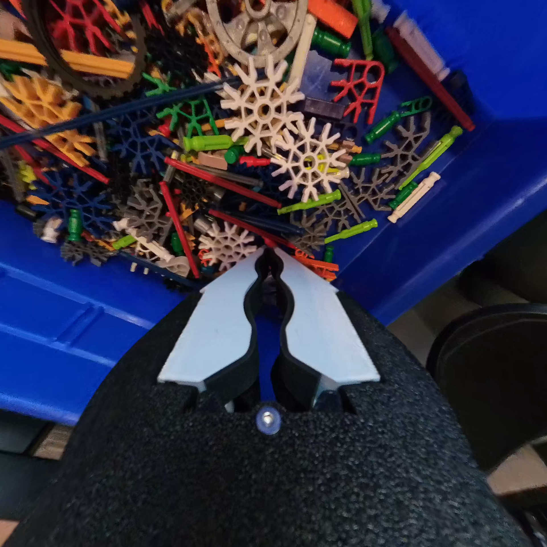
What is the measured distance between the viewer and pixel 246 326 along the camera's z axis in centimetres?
7.9

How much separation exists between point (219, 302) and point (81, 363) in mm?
78

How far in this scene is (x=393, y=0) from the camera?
0.308 ft

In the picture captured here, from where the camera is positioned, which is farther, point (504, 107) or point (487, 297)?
point (487, 297)

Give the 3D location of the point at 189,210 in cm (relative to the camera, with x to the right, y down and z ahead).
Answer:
(-5.0, -3.7, 13.8)

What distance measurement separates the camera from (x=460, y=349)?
120 millimetres

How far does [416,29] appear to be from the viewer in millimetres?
97

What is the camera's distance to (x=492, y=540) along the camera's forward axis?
3.7cm

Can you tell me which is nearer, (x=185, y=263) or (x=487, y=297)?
(x=185, y=263)

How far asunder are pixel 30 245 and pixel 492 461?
0.310 m

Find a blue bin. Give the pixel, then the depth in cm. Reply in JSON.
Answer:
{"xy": [89, 340], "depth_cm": 11.6}

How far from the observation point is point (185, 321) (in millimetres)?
82

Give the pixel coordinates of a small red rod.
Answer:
(269, 243)

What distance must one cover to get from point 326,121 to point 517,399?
192 millimetres

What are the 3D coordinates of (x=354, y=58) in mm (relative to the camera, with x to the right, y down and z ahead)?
(38, -100, 107)

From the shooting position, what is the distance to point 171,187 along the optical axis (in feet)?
0.421

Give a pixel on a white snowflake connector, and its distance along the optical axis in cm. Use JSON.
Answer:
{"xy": [226, 245], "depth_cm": 14.7}

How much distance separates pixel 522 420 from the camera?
0.145m

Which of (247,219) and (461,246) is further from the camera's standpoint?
(247,219)
